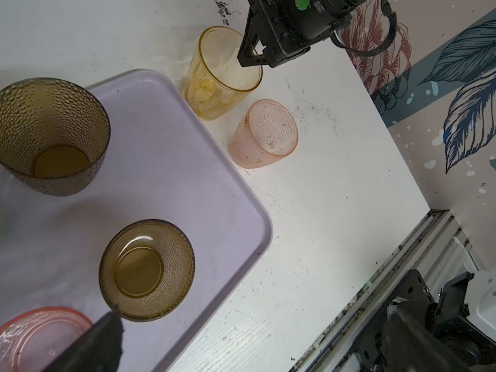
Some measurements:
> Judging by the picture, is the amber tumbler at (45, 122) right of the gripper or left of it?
Left.
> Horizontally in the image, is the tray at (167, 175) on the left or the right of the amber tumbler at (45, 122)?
Right.
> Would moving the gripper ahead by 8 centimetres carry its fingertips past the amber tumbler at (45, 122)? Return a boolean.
False
